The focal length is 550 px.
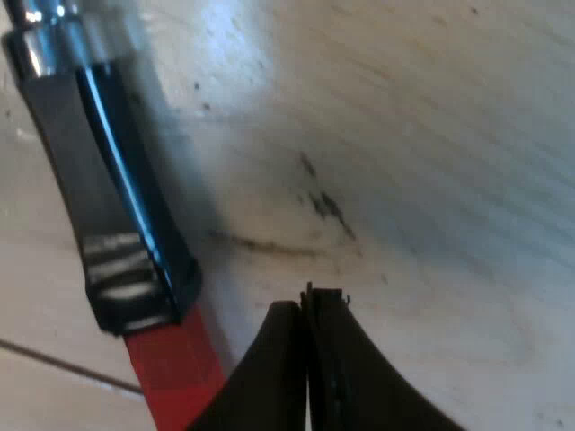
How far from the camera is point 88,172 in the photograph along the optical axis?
14.0 cm

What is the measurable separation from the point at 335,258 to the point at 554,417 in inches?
3.95

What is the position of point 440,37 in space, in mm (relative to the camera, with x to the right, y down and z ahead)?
(38, -50, 146)

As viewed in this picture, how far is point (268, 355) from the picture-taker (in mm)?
89

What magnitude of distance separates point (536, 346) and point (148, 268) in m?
0.128

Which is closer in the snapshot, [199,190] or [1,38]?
[1,38]

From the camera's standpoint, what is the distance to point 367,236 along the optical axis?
169 mm

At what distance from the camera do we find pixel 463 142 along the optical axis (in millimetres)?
157

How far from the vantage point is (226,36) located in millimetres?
147

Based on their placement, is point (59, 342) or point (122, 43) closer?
point (122, 43)

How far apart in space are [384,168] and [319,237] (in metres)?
0.029

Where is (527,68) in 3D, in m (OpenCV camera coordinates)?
(0.063, -0.042, 0.149)

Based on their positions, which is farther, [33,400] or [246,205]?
[33,400]

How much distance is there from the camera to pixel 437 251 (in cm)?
17.1

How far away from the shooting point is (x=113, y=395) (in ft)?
0.644

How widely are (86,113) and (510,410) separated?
0.168 metres

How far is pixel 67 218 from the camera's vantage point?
0.170 m

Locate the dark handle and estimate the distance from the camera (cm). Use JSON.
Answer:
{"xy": [117, 197], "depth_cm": 14.2}
